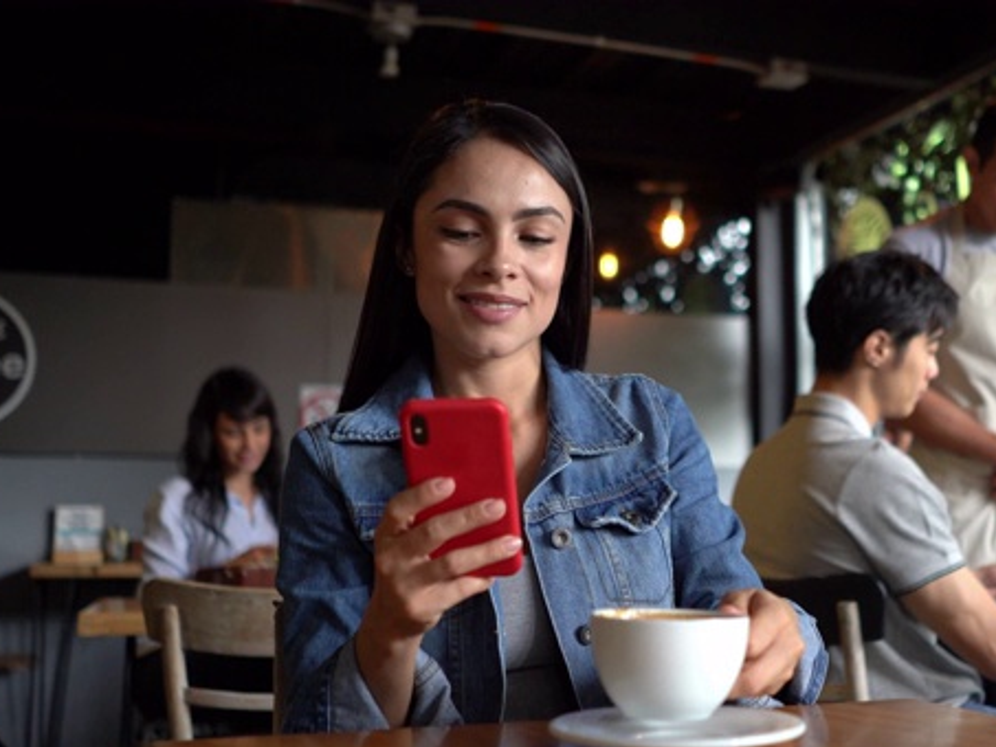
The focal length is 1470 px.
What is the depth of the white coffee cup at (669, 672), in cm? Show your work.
Opposite edges: (589, 639), (749, 639)
Physical size ~ 11.2 cm
Apparent size = 749 - 589 = 160 px
Depth = focal length * physical size / apparent size = 1470 * 11.2 / 160 = 102.9 cm
